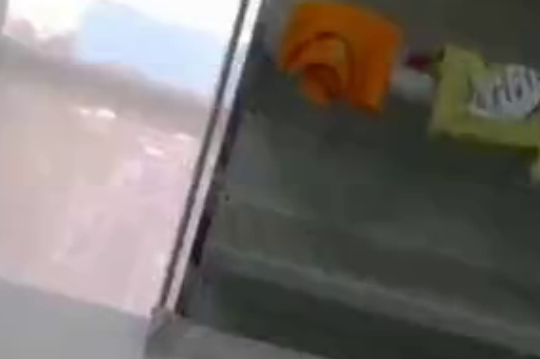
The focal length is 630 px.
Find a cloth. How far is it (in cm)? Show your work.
Location: (339, 50)
Edge pixels: (284, 40), (390, 70)
Size in pixels = √((390 - 284)² + (70 - 40)²) = 110 px
Real size ≈ 17.5 cm
Depth = focal length · real size / size in pixels = 630 · 17.5 / 110 = 100.2 cm
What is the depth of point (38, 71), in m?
1.57
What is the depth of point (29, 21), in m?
1.54
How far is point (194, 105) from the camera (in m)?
1.57
